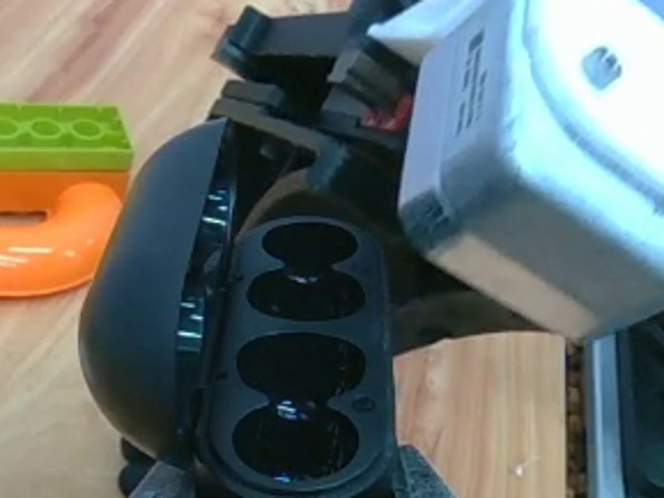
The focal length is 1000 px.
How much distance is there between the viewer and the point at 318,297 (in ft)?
0.45

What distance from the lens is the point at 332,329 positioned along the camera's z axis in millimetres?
128

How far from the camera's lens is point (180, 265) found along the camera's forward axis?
0.371ft

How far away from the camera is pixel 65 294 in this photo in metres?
0.37

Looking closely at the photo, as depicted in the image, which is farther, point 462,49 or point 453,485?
point 453,485

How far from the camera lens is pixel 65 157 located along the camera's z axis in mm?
383

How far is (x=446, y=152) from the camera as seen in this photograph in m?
0.14

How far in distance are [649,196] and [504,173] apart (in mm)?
22

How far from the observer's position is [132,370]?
10.6cm

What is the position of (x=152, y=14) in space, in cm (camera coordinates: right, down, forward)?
(-9.7, -12.6, 55.0)

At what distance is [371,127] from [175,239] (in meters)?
0.08

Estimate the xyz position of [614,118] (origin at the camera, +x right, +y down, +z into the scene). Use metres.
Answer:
(0.038, -0.017, 0.136)

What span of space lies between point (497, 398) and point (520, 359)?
0.03 meters

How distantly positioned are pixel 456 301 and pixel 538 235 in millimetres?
81

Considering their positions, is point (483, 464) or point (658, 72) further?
point (483, 464)

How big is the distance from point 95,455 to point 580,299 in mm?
211

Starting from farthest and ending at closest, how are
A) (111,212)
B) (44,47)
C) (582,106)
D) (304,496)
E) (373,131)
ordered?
(44,47) → (111,212) → (373,131) → (582,106) → (304,496)

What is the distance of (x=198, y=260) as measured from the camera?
0.394 feet

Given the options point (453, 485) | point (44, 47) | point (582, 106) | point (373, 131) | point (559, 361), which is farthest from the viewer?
point (44, 47)

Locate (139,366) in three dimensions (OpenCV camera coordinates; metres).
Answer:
(-0.021, 0.013, 0.106)

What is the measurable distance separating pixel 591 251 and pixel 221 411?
0.188ft

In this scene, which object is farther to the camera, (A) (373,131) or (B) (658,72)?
(A) (373,131)

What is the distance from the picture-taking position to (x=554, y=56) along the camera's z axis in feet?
0.45
